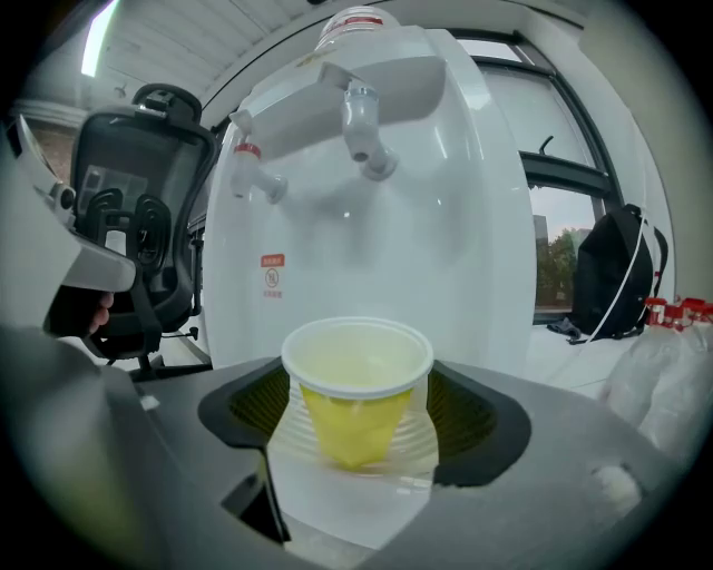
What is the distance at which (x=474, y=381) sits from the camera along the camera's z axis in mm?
50

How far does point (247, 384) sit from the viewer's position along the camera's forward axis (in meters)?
0.049

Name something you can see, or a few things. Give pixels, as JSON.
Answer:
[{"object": "black backpack", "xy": [618, 267]}, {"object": "white water dispenser", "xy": [446, 223]}, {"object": "red tap", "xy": [251, 167]}, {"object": "yellow plastic cup", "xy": [357, 384]}, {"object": "white tap", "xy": [362, 123]}]

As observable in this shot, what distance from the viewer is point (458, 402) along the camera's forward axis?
0.165 ft
